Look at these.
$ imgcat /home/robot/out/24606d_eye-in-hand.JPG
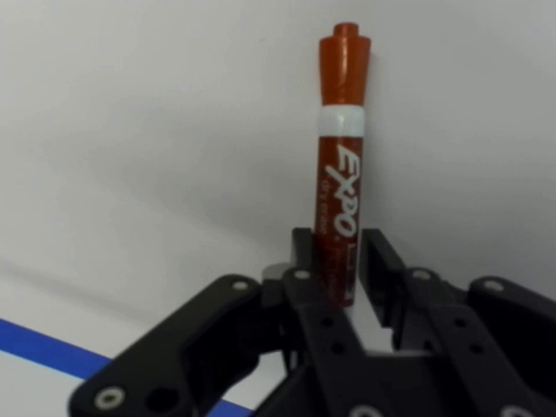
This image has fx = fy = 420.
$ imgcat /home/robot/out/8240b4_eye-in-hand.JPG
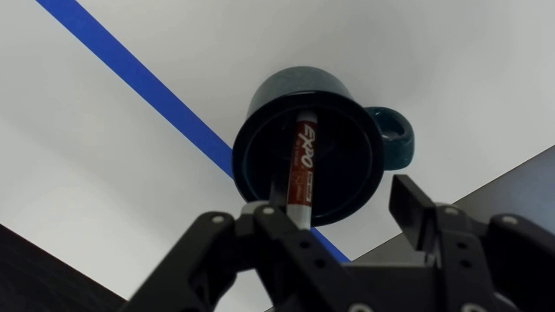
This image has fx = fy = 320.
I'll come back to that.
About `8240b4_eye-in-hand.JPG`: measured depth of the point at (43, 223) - 13.8 in
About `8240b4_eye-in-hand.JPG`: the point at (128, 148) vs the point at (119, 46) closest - the point at (119, 46)
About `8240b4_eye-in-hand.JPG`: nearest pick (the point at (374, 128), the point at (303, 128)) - the point at (374, 128)
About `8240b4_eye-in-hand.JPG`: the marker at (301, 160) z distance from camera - 9.0 in
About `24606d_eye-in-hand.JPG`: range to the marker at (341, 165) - 6.2 in
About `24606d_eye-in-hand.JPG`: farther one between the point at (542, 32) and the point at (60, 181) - the point at (60, 181)
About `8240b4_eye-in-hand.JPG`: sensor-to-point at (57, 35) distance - 10.1 in
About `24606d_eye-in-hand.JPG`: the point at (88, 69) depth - 6.4 in
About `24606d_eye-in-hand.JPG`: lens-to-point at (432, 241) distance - 7.7 in
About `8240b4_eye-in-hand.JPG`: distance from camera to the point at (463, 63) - 10.4 in
